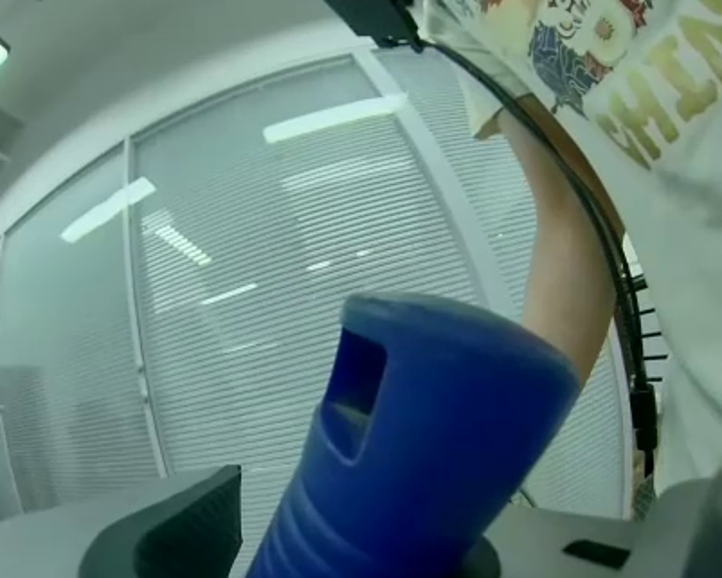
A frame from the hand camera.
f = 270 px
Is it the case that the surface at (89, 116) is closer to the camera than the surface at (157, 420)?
no
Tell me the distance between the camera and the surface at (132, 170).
0.990 m
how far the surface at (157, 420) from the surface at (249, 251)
0.709 m
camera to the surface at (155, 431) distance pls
0.684 m
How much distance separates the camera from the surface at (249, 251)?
0.904 m
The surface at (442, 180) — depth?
1.017 m
